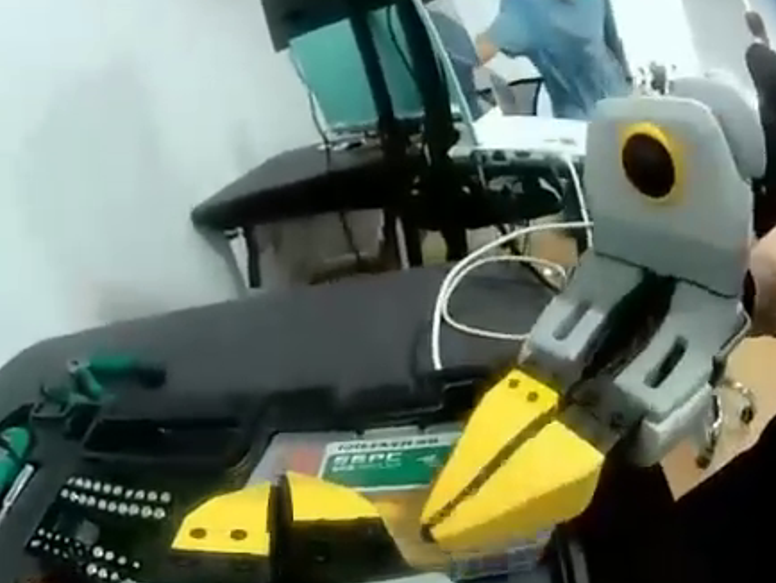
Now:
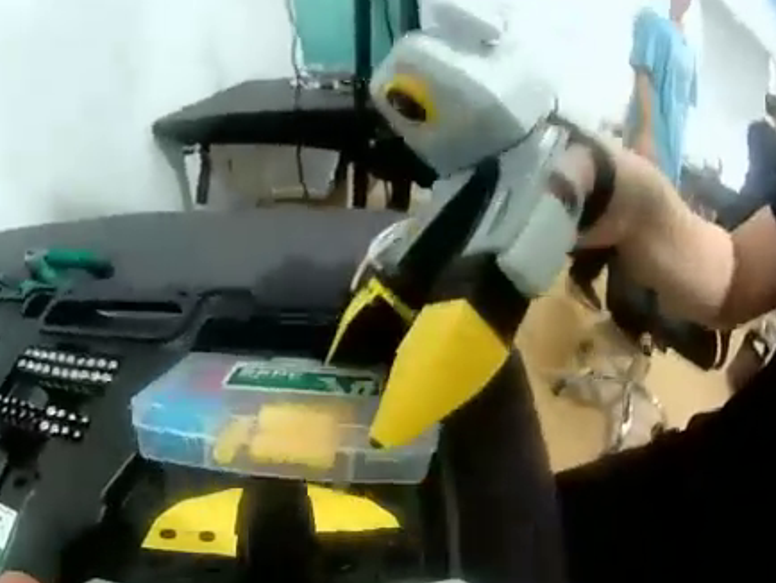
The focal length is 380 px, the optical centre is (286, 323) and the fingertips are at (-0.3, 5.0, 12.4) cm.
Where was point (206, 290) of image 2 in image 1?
[269, 395]
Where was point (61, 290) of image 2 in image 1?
[105, 407]
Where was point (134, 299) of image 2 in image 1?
[188, 415]
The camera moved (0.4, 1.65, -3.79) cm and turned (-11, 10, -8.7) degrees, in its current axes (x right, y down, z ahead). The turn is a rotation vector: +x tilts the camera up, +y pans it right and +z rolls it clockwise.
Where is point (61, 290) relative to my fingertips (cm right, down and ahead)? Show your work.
Match in image 1: (105, 407)
Lens distortion: too large to triangulate
Depth ≈ 24.1 cm
Right of the camera ≈ -16.4 cm
Down from the camera ≈ -2.4 cm
From the fingertips = (right, down, depth) − fingertips = (-16.4, -2.4, 24.1) − (-0.3, 5.0, 12.4) = (-16.1, -7.4, 11.7) cm
Between the fingers? no
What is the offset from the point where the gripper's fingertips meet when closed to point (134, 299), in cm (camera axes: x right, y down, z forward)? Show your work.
Match in image 1: (188, 415)
Lens distortion: too large to triangulate
Depth ≈ 22.4 cm
Right of the camera ≈ -9.5 cm
Down from the camera ≈ -1.5 cm
From the fingertips = (right, down, depth) − fingertips = (-9.5, -1.5, 22.4) − (-0.3, 5.0, 12.4) = (-9.2, -6.5, 10.0) cm
Between the fingers? no
